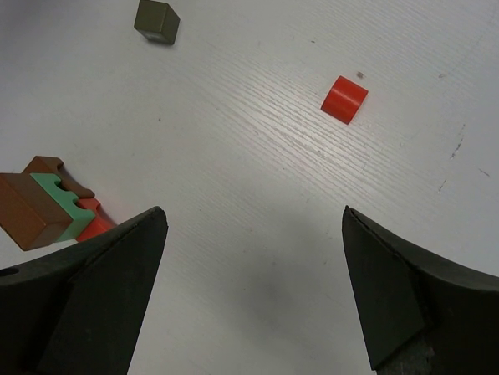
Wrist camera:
Determine the left-right offset of the brown block at x=34, y=220 from the fingertips. Measure in millimeters. Return JSON. Count left as positive. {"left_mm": 174}
if the hand moves 30 millimeters straight ahead, does it still fall short of the brown block at x=34, y=220
Return JSON. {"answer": true}
